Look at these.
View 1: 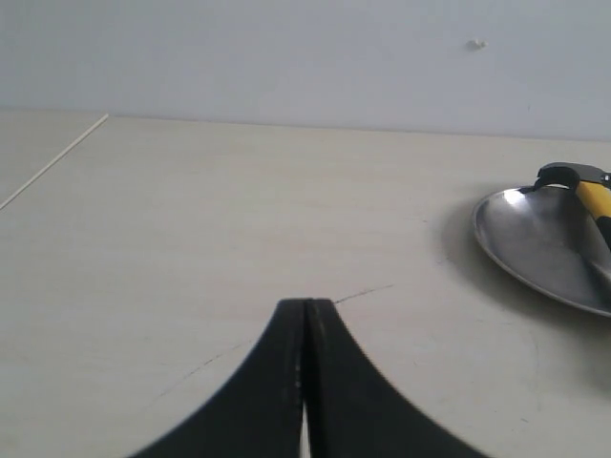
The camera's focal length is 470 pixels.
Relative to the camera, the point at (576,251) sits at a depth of 45cm.
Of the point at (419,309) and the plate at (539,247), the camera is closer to the point at (419,309).
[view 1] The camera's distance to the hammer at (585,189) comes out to 47cm.
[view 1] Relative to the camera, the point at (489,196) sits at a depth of 49cm.
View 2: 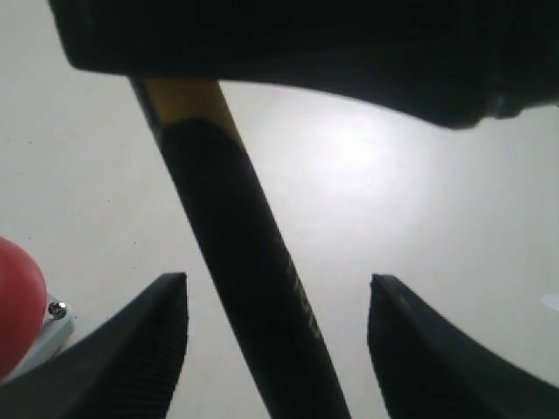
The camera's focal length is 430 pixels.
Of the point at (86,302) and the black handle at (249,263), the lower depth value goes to the black handle at (249,263).
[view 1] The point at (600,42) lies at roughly 60cm from the camera.
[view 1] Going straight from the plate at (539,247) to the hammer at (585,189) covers 8cm.
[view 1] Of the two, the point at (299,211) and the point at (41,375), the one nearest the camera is the point at (41,375).
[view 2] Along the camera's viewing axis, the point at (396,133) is 48cm out.
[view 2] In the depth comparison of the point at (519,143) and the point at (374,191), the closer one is the point at (374,191).
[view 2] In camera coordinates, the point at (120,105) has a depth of 39cm.
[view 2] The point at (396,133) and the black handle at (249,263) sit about 41cm from each other.
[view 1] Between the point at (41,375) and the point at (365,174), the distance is 39cm.
